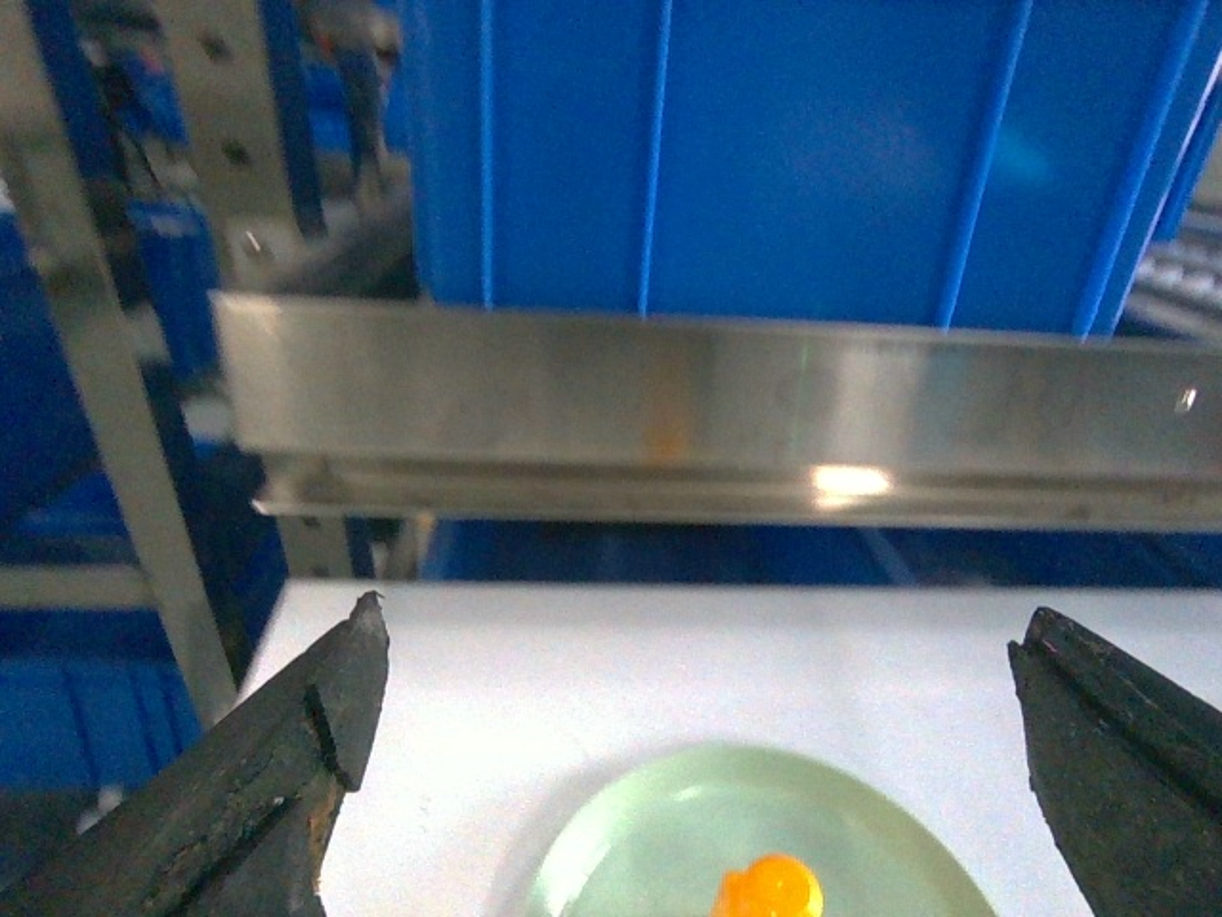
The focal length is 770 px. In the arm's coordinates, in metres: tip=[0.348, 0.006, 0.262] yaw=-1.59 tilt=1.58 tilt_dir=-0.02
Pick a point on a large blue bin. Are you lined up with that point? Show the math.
Large blue bin: pixel (802, 153)
Where the gripper would land, going straight down: below the picture
Error right in the picture ≈ 0.064 m
Error up in the picture ≈ 0.261 m
Picture right, in the arm's axes = (cos(yaw), sin(yaw)) = (cos(-1.59), sin(-1.59)) = (-0.019, -1.000)
Picture up, in the arm's axes = (-sin(yaw), cos(yaw)) = (1.000, -0.019)
Move = error right × picture right + error up × picture up = 0.064 × (-0.019, -1.000) + 0.261 × (1.000, -0.019) = (0.260, -0.069) m
Target = tip + move = (0.348, 0.006) + (0.260, -0.069) = (0.608, -0.063) m
Distance to move = √(0.260² + (-0.069)²) = 0.269 m
Lined up (within 0.02 m)? 0.269 ≥ 0.02, so no
